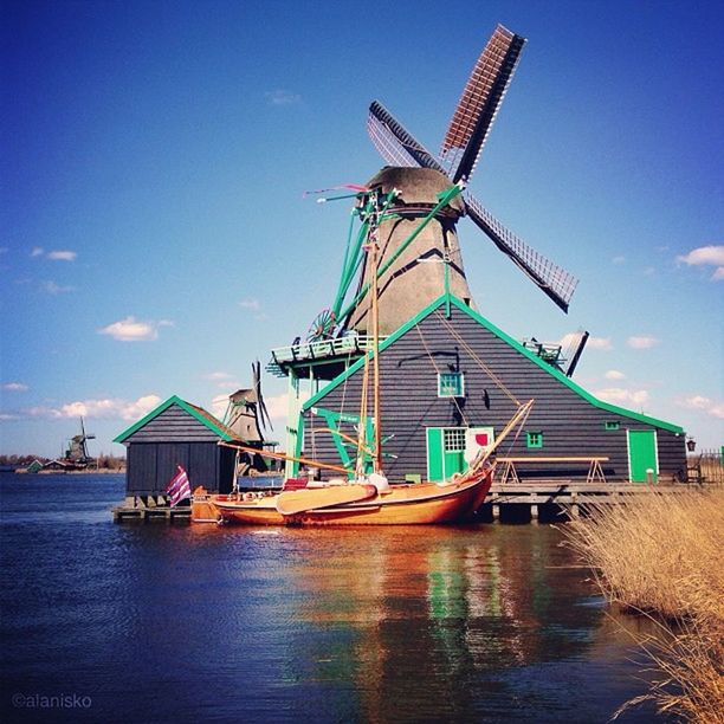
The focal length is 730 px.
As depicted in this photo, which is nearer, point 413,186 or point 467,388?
point 467,388

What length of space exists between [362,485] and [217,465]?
804cm

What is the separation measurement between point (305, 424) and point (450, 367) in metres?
6.17

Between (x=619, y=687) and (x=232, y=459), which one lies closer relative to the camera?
(x=619, y=687)

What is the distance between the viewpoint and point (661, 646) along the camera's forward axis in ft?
28.4

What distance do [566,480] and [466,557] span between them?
10.3 metres

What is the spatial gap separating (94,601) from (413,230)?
27263 millimetres

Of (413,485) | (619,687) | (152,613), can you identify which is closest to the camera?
(619,687)

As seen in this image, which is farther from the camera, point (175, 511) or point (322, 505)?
point (175, 511)

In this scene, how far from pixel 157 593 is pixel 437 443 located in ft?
52.5

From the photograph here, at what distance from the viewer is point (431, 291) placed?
36062 mm

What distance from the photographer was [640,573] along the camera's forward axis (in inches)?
420

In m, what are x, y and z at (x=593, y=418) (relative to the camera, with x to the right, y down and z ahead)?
(8.84, 2.15, 27.94)

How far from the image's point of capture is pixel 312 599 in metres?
12.6

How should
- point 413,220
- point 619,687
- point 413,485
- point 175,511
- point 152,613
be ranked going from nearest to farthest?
point 619,687 → point 152,613 → point 413,485 → point 175,511 → point 413,220

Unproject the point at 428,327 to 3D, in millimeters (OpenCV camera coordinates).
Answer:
(2646, -1381, 28938)

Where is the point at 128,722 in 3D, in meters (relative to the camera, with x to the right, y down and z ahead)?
(-2.23, 3.44, 6.98)

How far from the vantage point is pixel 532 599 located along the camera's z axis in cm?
1218

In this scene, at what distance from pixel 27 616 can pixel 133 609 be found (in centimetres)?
168

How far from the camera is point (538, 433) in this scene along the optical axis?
28.0 metres

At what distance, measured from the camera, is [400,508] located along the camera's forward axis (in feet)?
78.5

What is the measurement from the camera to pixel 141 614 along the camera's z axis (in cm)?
1183

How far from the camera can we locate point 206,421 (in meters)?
29.6
